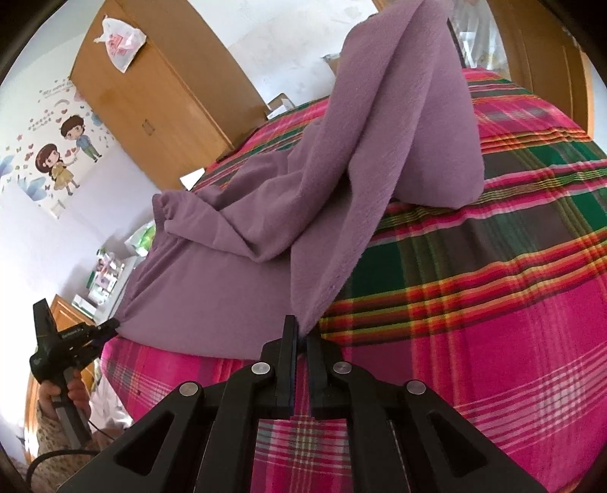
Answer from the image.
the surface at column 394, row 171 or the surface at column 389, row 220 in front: The surface at column 394, row 171
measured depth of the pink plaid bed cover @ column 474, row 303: 97 millimetres
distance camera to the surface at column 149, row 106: 882 millimetres
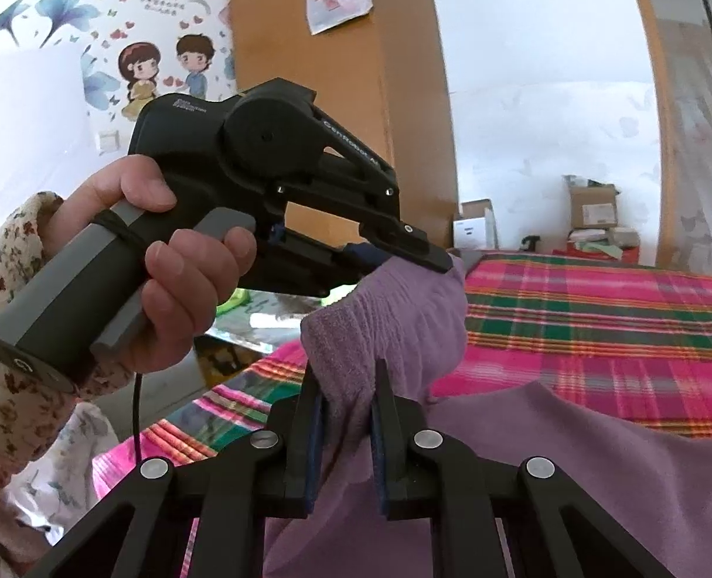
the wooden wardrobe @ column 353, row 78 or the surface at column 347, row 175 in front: The surface at column 347, row 175
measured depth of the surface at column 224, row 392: 359 millimetres
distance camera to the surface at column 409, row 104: 1185 millimetres
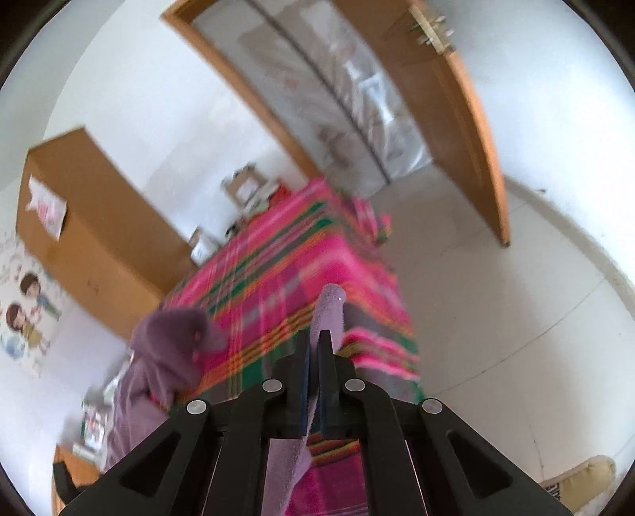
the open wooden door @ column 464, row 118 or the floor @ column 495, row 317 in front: The open wooden door
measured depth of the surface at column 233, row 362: 291 millimetres
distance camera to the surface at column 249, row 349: 289 millimetres
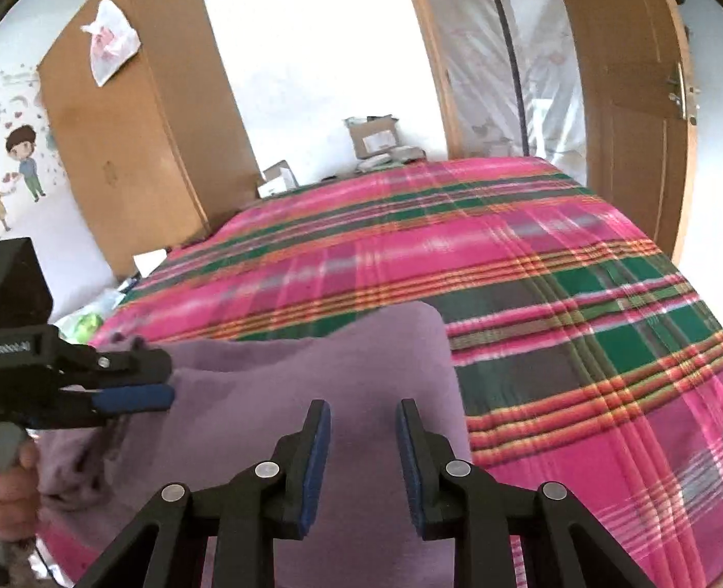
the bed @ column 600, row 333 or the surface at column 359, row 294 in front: The bed @ column 600, row 333
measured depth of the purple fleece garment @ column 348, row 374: 143 millimetres
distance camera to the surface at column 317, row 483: 76 millimetres
